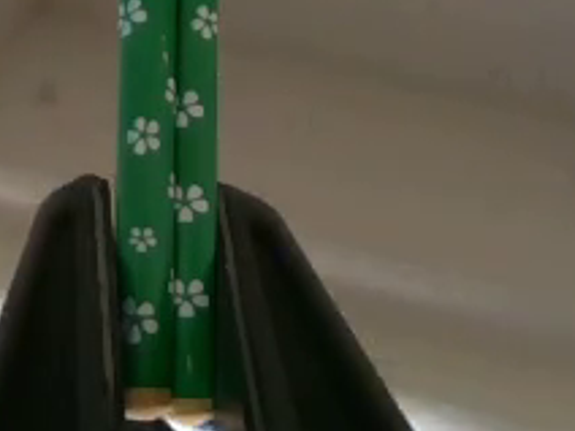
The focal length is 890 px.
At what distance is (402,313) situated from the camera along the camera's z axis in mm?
254

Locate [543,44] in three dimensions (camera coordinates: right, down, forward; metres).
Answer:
(0.095, -0.066, 0.371)

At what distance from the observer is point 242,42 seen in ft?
1.226

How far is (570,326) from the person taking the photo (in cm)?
26.6

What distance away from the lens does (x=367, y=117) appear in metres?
0.346

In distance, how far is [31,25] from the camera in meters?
0.344

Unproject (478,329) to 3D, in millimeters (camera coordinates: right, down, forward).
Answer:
(49, 31, 255)

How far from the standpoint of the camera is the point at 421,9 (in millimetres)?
366

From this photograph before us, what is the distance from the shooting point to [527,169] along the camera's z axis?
13.34 inches

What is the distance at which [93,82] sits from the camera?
0.316 meters

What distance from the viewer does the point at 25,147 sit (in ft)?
0.889

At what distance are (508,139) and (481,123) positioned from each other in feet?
0.041

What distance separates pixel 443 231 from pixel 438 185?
0.027 meters

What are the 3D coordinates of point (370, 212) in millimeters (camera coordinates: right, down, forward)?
(24, -1, 292)
